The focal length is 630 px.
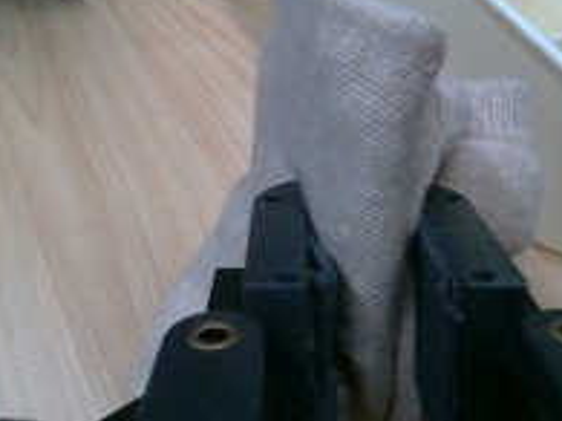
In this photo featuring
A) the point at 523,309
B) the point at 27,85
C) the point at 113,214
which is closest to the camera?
the point at 523,309

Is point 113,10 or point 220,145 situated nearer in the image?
point 220,145

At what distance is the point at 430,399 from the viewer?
8.1 cm

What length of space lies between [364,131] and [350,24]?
0.046 feet

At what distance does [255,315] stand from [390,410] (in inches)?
1.22

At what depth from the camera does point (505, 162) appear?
105 millimetres

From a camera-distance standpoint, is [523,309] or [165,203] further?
[165,203]

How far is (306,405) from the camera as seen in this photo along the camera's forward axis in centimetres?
7.5

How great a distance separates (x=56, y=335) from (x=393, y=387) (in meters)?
0.14

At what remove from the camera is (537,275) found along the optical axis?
200 mm

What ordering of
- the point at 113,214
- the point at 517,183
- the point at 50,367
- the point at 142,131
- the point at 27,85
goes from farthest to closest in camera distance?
1. the point at 27,85
2. the point at 142,131
3. the point at 113,214
4. the point at 50,367
5. the point at 517,183

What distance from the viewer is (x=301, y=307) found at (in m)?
0.07

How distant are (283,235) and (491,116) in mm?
52

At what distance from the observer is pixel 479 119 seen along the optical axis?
0.370 feet

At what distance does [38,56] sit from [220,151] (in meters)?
0.11

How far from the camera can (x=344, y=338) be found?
0.09 m

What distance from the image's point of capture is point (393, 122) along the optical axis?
0.268 ft

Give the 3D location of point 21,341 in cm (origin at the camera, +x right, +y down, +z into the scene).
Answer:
(-8.2, 4.1, 20.2)

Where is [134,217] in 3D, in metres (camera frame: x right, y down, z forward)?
(-0.052, 0.002, 0.227)

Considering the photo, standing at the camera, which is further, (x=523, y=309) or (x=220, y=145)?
(x=220, y=145)

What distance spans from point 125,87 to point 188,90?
28 mm

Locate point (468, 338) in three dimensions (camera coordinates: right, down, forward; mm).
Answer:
(22, 15, 72)

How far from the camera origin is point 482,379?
73mm
